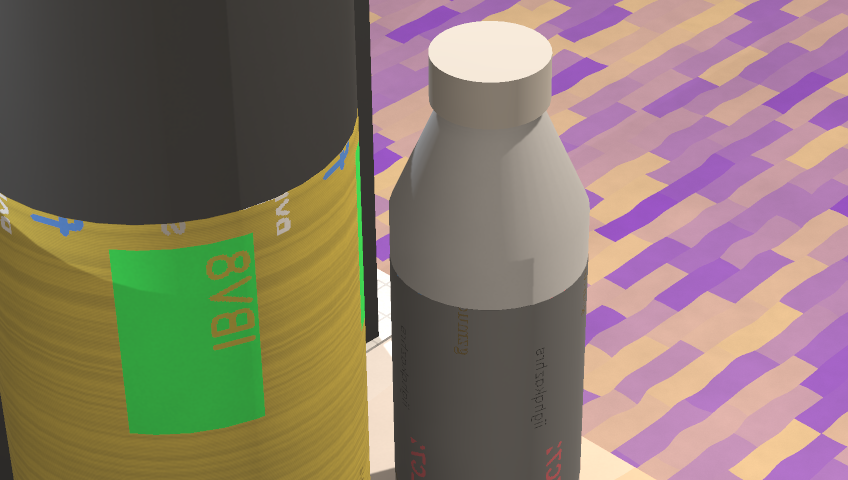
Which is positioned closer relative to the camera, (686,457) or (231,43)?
(231,43)

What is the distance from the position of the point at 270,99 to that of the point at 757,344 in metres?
1.265

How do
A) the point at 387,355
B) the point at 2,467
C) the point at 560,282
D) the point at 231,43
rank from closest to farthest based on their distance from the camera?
1. the point at 231,43
2. the point at 560,282
3. the point at 2,467
4. the point at 387,355

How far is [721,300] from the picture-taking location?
1.719m

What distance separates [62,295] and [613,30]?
1648mm

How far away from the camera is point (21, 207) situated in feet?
1.500

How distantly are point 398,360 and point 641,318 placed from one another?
114.7 cm

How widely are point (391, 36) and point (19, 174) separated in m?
1.633

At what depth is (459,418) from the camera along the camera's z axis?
0.559 m

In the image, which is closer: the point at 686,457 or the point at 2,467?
the point at 2,467

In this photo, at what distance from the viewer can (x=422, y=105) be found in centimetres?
196.9

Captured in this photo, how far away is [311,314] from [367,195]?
0.162 metres

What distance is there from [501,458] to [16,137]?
0.176 m

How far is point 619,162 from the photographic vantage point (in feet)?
6.189

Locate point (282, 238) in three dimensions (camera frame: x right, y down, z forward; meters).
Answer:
(-0.030, 0.000, 0.464)

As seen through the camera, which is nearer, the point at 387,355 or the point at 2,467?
the point at 2,467

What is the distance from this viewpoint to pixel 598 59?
2.033 meters

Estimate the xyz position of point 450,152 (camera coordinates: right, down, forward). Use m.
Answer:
(0.006, -0.021, 0.528)

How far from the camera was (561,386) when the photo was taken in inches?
22.13

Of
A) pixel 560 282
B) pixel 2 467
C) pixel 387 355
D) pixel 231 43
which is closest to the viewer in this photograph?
pixel 231 43

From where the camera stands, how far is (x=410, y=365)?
561 mm

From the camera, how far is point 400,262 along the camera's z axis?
547 millimetres

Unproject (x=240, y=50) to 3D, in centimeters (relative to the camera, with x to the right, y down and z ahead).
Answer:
(-3.7, -3.8, 43.3)
